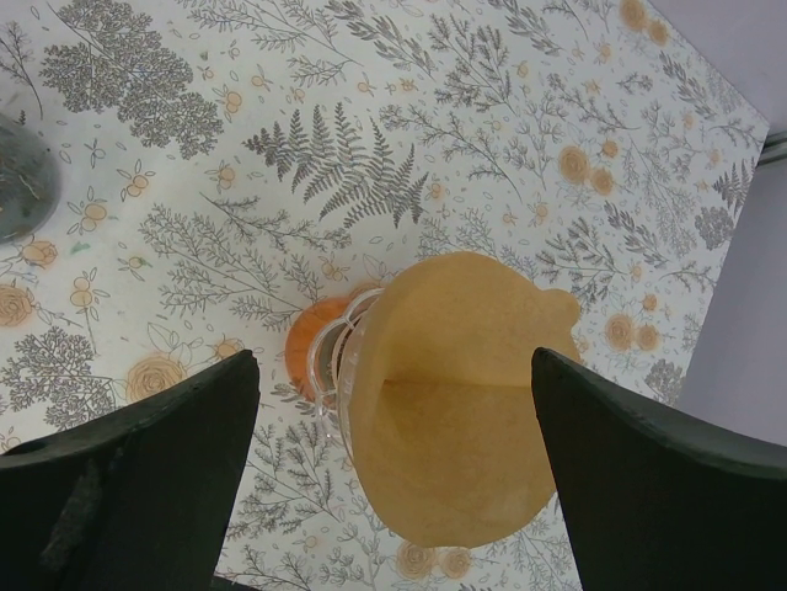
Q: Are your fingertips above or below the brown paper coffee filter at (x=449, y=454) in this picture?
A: above
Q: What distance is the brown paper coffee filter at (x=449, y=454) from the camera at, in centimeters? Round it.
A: 22 cm
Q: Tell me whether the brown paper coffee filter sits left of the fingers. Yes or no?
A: no
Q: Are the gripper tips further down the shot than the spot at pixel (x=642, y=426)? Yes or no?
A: no
